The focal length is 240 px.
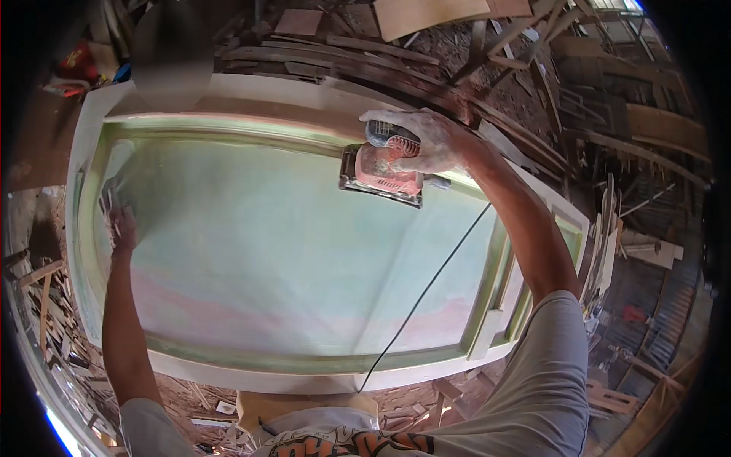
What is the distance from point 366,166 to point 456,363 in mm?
697

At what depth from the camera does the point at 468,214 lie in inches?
22.59

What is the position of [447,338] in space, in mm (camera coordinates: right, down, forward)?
(269, 318, 660)

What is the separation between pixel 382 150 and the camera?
393mm

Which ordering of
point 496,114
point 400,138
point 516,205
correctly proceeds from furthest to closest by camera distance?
point 496,114
point 400,138
point 516,205

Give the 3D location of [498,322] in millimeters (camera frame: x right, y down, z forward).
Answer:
(475, 294, 682)

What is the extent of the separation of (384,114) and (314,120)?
0.162 m

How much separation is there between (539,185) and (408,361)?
0.795 metres

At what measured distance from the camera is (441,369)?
654 millimetres

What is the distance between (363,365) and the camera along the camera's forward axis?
0.559 m

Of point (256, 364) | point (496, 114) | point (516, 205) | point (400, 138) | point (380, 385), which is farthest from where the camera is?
point (496, 114)

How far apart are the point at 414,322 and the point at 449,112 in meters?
1.234

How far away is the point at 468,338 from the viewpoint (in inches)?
26.87

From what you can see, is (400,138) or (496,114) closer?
(400,138)

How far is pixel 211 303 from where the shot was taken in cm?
41.1

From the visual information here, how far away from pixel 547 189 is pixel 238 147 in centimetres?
103.5

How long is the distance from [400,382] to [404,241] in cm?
43.0

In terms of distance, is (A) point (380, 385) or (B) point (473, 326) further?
(B) point (473, 326)

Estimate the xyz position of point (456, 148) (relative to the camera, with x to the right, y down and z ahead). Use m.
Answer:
(0.137, -0.130, 0.303)

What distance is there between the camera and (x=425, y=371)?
628 millimetres

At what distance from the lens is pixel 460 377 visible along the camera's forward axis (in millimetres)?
2021

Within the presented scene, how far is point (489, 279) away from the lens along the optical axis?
0.656 m
